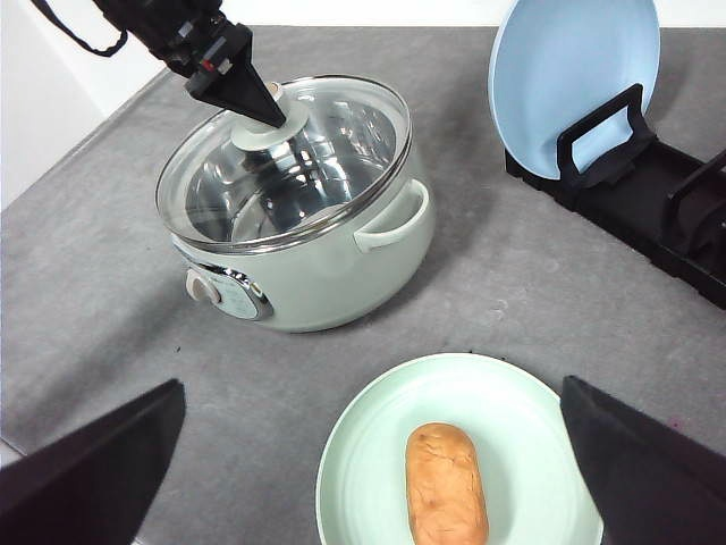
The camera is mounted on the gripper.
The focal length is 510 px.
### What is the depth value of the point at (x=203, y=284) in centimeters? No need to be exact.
44 cm

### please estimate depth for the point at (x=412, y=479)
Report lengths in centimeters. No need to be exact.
35 cm

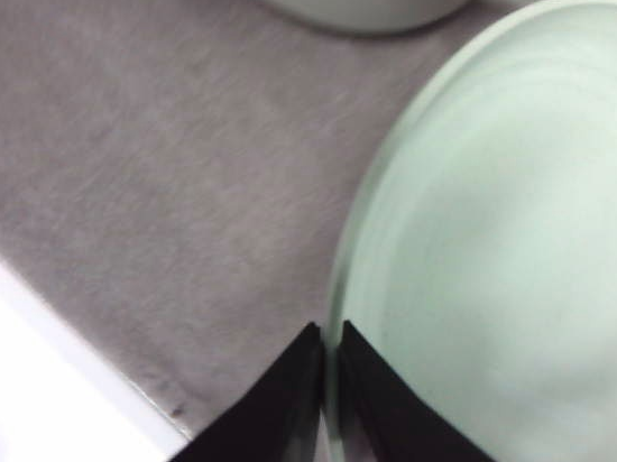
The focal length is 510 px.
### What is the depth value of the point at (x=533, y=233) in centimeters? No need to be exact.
16 cm

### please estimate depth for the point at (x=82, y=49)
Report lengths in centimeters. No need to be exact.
29 cm

